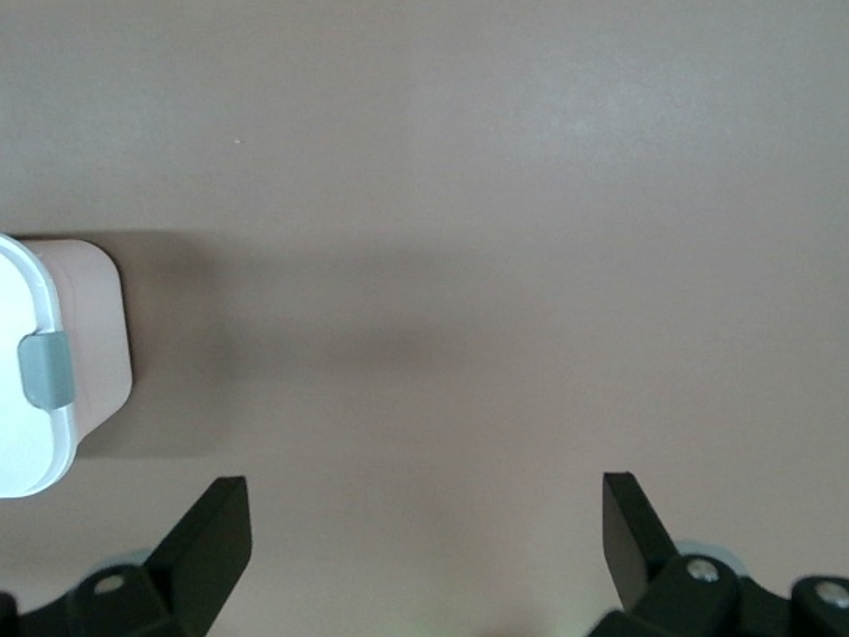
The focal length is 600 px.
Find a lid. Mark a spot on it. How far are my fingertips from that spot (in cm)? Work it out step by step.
Where the fingertips would meet: pixel (427, 486), depth ≈ 16.4 cm
Lid: pixel (20, 380), depth ≈ 50.3 cm
Forward = object depth - fingertip depth = 50.3 - 16.4 = 33.9 cm
Right of the fingertips ≈ -36.8 cm
Down from the fingertips ≈ 3.6 cm
Distance = sqrt(forward^2 + right^2 + down^2) = sqrt(33.9^2 + (-36.8)^2 + 3.6^2) = 50.2 cm
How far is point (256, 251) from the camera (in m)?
0.63
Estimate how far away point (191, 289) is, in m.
0.64
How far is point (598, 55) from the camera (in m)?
0.58
